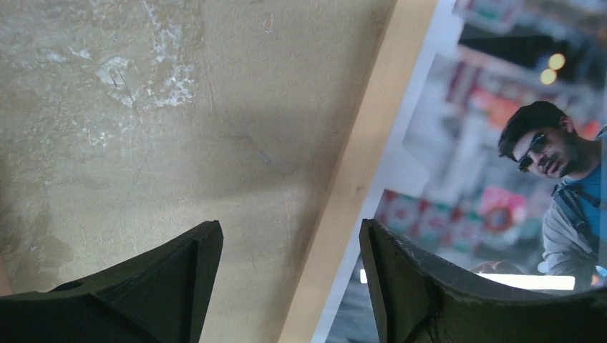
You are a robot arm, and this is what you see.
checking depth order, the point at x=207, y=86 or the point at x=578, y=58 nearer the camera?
The point at x=207, y=86 is nearer.
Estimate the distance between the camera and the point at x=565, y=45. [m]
0.188 m from the camera.
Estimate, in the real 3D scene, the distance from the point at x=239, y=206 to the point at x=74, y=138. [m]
Roughly 0.093 m.
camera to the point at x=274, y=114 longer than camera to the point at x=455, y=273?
yes
